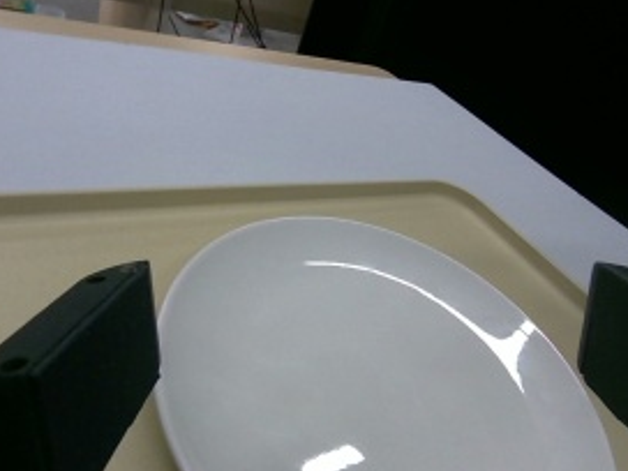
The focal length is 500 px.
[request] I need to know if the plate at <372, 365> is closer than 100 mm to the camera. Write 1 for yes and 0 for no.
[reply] 0
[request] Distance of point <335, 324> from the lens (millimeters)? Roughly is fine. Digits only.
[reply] 251
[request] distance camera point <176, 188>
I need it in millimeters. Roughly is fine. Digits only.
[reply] 277
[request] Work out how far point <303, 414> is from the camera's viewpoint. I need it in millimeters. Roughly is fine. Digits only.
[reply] 202
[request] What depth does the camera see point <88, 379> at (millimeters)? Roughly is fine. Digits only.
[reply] 71
